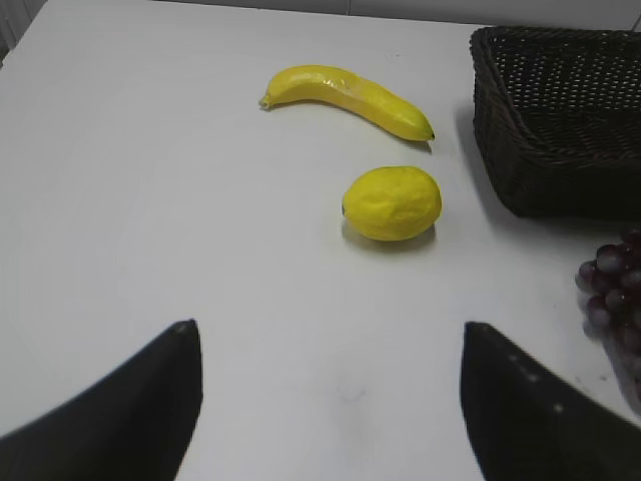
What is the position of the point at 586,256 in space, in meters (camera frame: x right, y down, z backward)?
(0.227, 0.025, -0.427)

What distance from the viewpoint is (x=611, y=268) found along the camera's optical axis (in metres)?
0.35

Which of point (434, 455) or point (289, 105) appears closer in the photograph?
point (434, 455)

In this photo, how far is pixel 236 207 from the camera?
0.43 meters

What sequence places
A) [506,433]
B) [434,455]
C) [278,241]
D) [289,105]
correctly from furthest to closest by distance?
[289,105] > [278,241] > [434,455] > [506,433]

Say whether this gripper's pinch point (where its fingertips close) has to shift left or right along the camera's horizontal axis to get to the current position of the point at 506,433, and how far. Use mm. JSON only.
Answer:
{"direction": "right", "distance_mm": 33}

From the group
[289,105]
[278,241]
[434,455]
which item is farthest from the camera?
[289,105]

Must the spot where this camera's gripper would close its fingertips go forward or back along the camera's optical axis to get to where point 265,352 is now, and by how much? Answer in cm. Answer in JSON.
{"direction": "forward", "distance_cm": 23.0}

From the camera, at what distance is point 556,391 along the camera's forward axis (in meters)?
0.09

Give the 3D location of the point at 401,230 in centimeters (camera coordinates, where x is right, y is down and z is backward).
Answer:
(6.2, 0.3, -38.8)

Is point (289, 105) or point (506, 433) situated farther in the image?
point (289, 105)

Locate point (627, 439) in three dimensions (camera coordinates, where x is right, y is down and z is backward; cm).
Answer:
(4.4, 3.1, -7.2)

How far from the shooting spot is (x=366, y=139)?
50.7 cm

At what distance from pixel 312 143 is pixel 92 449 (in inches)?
17.46

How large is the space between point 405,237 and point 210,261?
158 millimetres

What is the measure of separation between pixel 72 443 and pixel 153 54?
0.58 metres

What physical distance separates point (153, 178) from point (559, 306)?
362 millimetres

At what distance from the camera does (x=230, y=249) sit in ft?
1.33

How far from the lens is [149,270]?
1.269ft

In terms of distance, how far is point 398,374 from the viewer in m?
0.35

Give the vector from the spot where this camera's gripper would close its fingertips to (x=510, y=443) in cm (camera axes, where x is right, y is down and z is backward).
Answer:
(3.3, 0.8, 2.7)

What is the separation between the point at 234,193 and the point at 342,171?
106mm

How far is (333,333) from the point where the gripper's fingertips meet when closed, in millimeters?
248

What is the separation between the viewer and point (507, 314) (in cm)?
38.4

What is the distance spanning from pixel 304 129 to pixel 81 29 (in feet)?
1.04

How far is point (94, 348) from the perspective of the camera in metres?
0.34

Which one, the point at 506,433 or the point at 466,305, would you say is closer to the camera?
the point at 506,433
